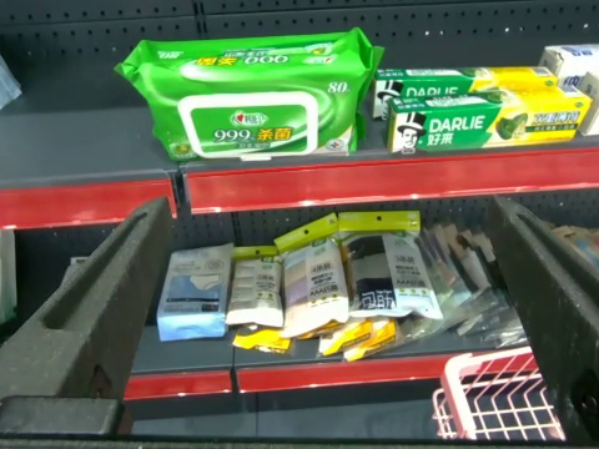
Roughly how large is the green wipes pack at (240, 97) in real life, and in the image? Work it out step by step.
True span: about 18.0 cm
Edge pixels: (148, 103), (368, 89)
Span in the image = sqrt((368 - 148)^2 + (103 - 89)^2) = 220 px
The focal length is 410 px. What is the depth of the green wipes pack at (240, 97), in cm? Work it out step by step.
Depth = focal length * true span / span in the image = 410 * 18.0 / 220 = 33.5 cm
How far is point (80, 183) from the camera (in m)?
0.398
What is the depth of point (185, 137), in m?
0.373
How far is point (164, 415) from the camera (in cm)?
97.5
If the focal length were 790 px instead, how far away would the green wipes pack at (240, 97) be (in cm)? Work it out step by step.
Depth = focal length * true span / span in the image = 790 * 18.0 / 220 = 64.6 cm
